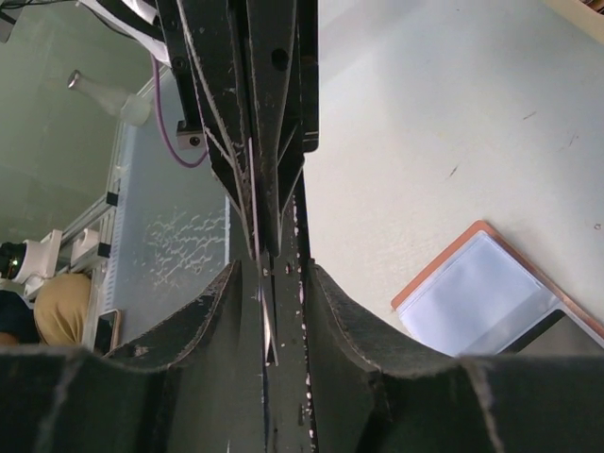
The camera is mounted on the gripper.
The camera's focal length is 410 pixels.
Which would the camera see as farther away: the spot at pixel column 562, row 287 or the spot at pixel column 386, row 289?
The spot at pixel column 386, row 289
Length of the straight line joining the spot at pixel column 10, row 125 and the spot at pixel column 562, row 287? Round it.
Roughly 170 centimeters
Which is the more faraway one, the spot at pixel column 10, row 125 or the spot at pixel column 569, row 114?
The spot at pixel column 10, row 125
How far do you reckon the spot at pixel column 386, row 289 is from the spot at pixel column 577, row 202? Round it.
Roughly 16 centimeters
I'd like to know the distance between the spot at pixel column 511, row 153 and the spot at pixel column 569, row 114. Round it.
Roughly 5 centimeters
the depth at the spot at pixel column 577, row 202? Round it.
Roughly 30 centimeters
Range to the spot at pixel column 511, row 153? Round it.
Roughly 34 centimeters
